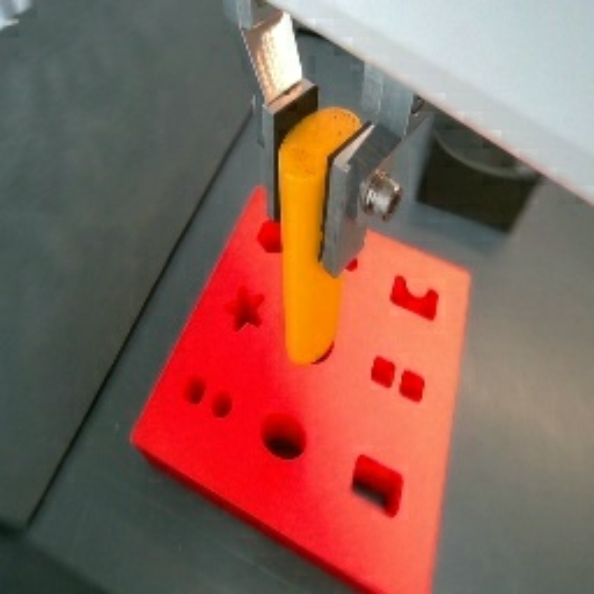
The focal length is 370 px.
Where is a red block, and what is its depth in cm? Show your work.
Location: (342, 458)
Endpoints: (190, 324), (445, 445)
Apparent size = sqrt((445 - 190)**2 + (445 - 324)**2) = 282 px
Actual size ~ 22.5 cm
Depth = focal length * actual size / apparent size = 370 * 22.5 / 282 = 29.5 cm
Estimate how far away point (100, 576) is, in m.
0.283
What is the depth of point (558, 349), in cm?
37.4
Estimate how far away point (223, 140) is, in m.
0.486
